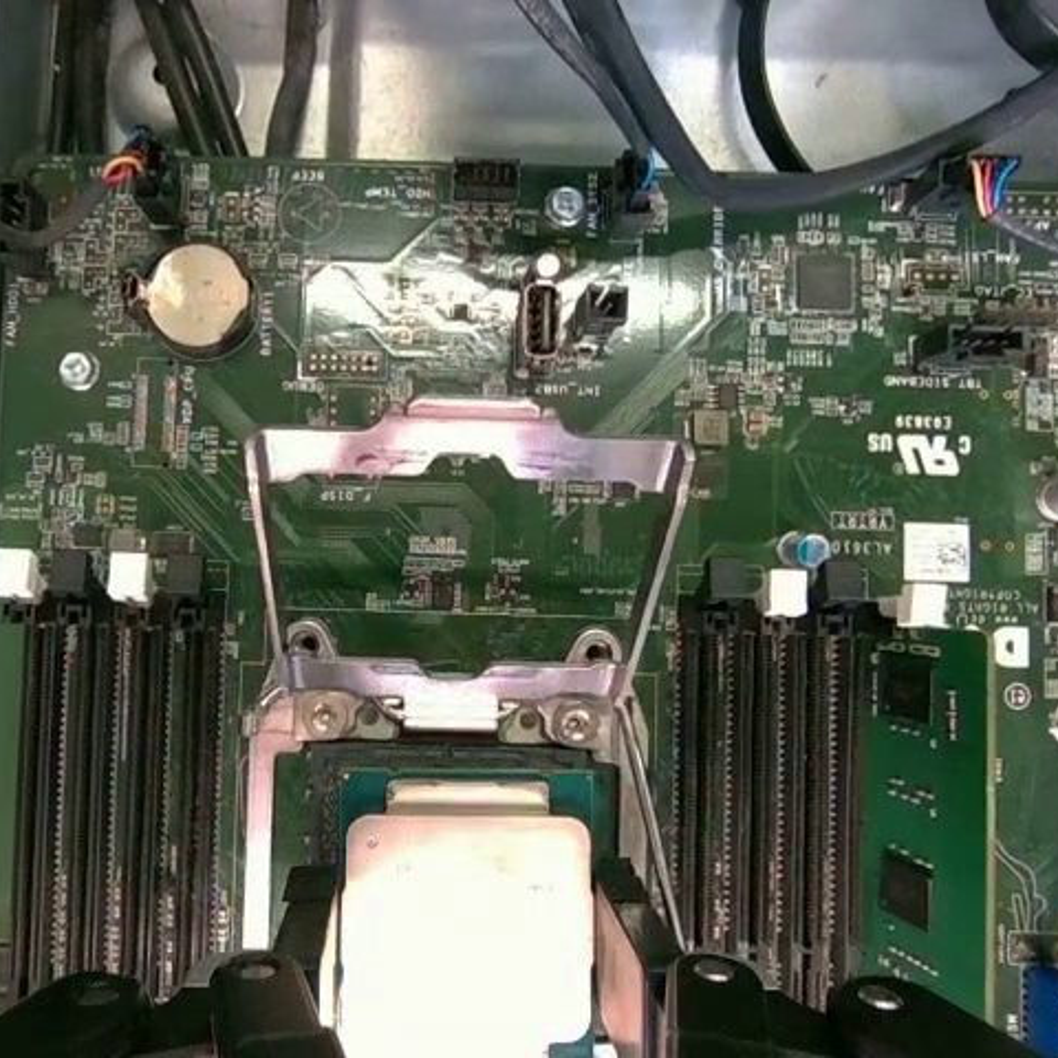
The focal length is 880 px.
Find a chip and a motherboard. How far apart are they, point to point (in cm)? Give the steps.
Chip: pixel (907, 882), depth ≈ 14.8 cm
Motherboard: pixel (944, 413), depth ≈ 17.1 cm
Difference across the image ≈ 8.6 cm
Depth difference = 17.1 − 14.8 = 2.3 cm
Distance = √(difference across the image² + depth difference²) = √(8.6² + 2.3²) = 8.9 cm
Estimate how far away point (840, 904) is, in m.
0.161
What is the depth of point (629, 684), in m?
0.164
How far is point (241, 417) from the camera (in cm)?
17.1
